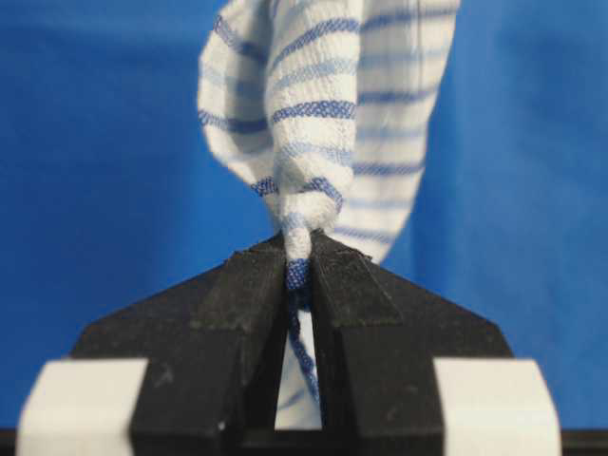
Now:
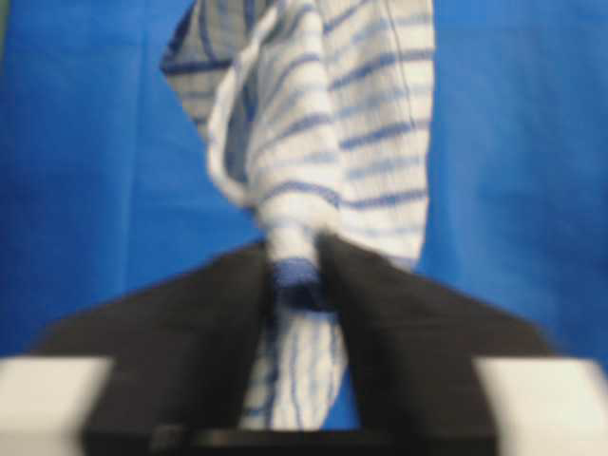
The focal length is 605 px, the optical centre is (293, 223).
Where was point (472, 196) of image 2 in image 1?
[486, 41]
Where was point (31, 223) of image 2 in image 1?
out of view
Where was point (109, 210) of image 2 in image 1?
out of view
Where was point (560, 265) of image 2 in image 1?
[594, 147]
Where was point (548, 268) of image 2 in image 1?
[577, 150]
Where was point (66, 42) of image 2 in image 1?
out of view
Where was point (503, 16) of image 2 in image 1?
out of view
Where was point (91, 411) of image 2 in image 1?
on the gripper
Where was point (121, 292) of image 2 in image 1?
on the gripper
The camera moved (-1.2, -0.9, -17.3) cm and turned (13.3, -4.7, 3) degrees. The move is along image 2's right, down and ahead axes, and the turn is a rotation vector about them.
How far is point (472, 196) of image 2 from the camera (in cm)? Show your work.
Same point in image 1: (486, 41)
Lens distortion: small
Corrected for the turn = (486, 41) rotated by (-13.3, 4.7, -3) degrees = (526, 173)
Disparity in x = 526 - 472 = 54 px
Pixels from centre = 526 - 293 = 233 px
Depth = (focal length * move right - pixels from centre * move ahead) / disparity = (605 * (-1.2) - 233 * (-17.3)) / 54 = (-726 - (-4030.9)) / 54 = 3304.9 / 54 = 61.2 cm
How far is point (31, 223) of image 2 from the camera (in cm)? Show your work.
Same point in image 1: out of view, so can't triangulate
Estimated depth ≈ 62.5 cm
